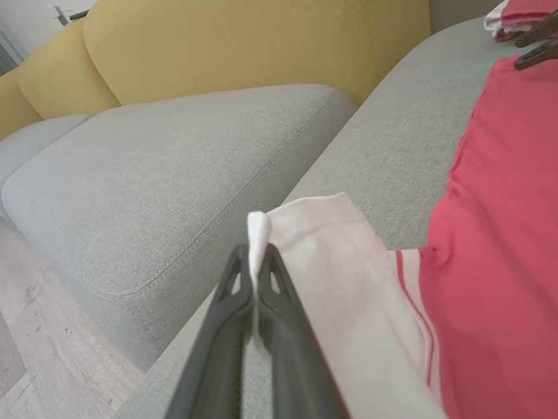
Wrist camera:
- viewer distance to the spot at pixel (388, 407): 12.3 centimeters
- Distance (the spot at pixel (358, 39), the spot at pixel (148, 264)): 54.0 centimeters
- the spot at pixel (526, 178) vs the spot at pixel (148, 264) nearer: The spot at pixel (526, 178)
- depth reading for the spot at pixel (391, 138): 32.7 centimeters
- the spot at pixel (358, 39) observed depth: 60.7 centimeters
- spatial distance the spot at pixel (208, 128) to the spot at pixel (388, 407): 52.5 centimeters
